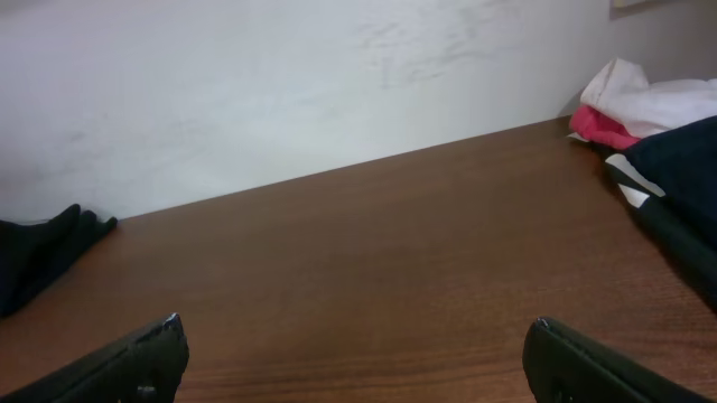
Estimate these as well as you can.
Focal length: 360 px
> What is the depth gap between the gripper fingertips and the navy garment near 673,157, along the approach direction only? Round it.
Approx. 0.26 m.
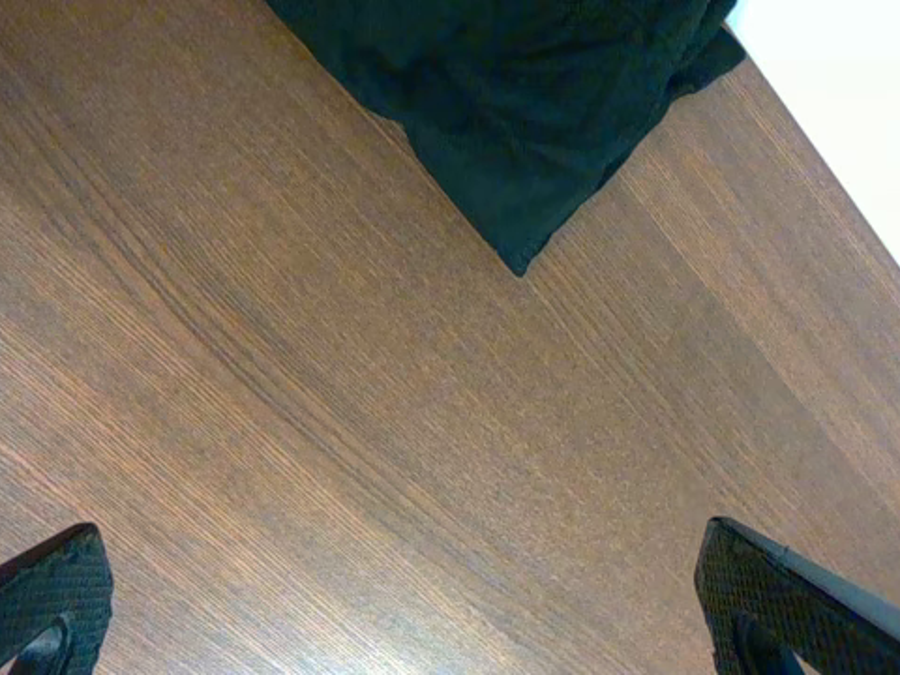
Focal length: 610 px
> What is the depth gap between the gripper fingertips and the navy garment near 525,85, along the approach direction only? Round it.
Approx. 0.31 m.
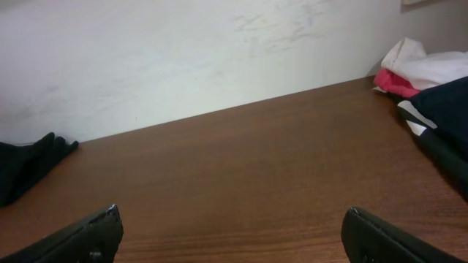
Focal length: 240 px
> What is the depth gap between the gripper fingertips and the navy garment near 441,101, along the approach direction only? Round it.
Approx. 0.26 m.
